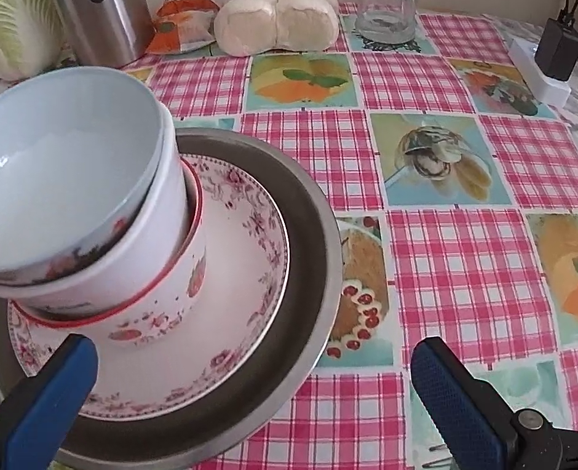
i need the depth for the spot at (129, 315)
Measure in mm.
Answer: 144 mm.
Along the viewing direction, how far away is the spot at (210, 259)? Measure in mm.
Answer: 236 mm.
How far off is the spot at (571, 300) from whoever took this picture? Measure in mm.
Answer: 231 mm.
Estimate depth: the spot at (109, 174). Measure in mm.
Answer: 142 mm.
The spot at (303, 162) — depth? Measure in mm.
Answer: 318 mm.
